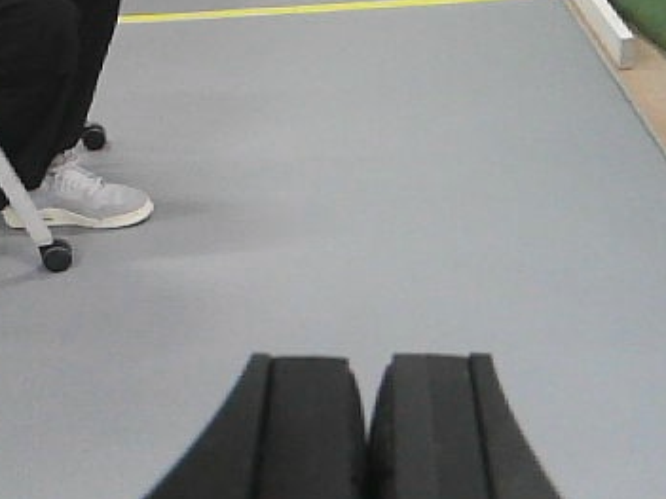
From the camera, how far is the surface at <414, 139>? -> 202 centimetres
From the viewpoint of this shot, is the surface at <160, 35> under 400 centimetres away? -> yes
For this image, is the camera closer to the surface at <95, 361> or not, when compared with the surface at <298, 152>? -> yes
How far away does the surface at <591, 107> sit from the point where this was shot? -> 208 centimetres
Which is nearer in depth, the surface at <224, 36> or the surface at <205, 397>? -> the surface at <205, 397>
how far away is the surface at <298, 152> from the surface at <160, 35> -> 82 centimetres
